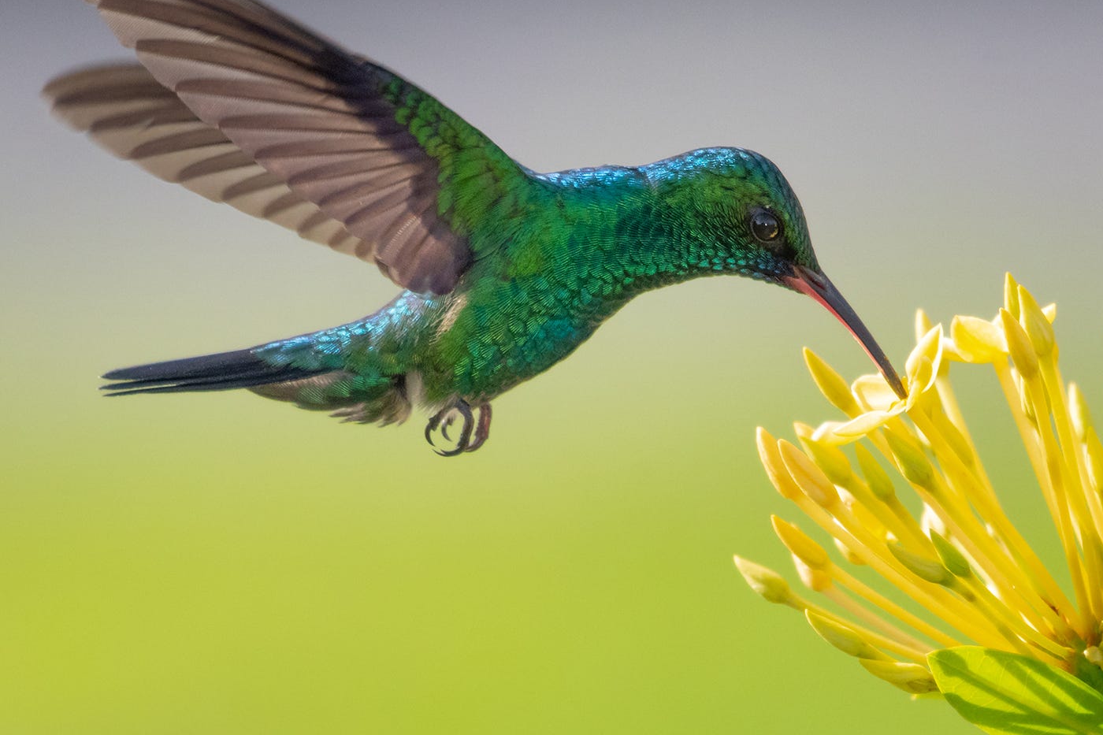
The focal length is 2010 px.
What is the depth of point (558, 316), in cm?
22.2
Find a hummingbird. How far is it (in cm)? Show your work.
Location: (406, 202)
Opposite edges: (55, 81), (902, 390)
Size in the image = sqrt((902 - 55)^2 + (390 - 81)^2) = 902 px
Real size ≈ 9.8 cm
Depth = focal length * real size / size in the image = 2010 * 9.8 / 902 = 21.8 cm
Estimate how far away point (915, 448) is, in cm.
14.9
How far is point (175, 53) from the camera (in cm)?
19.6
